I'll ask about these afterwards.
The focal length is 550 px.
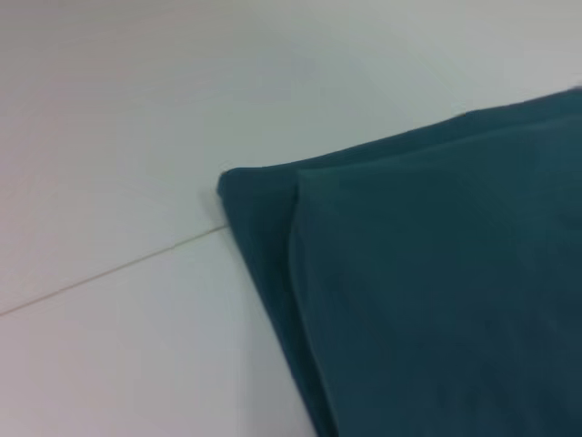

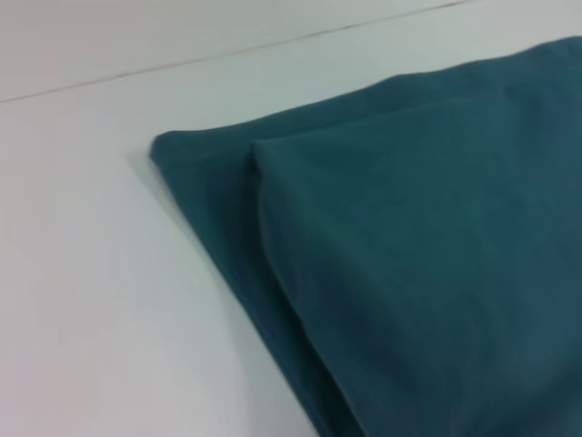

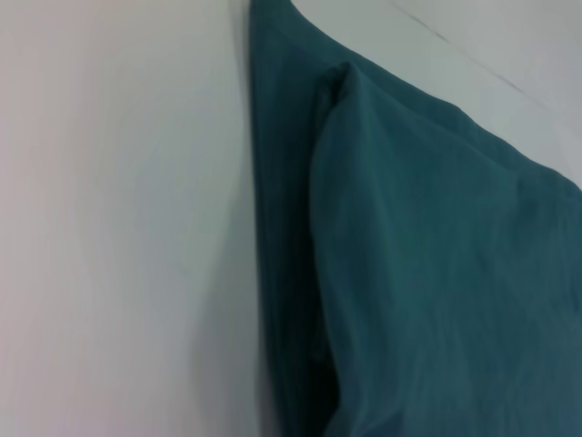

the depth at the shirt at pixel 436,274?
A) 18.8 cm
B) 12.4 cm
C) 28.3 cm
C
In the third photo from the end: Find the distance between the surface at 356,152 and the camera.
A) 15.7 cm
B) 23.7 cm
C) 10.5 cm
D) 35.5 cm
D
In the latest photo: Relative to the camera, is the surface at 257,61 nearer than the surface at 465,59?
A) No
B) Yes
B
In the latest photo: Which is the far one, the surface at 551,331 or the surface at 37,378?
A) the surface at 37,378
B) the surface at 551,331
B
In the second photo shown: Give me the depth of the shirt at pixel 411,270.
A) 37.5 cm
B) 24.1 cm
B
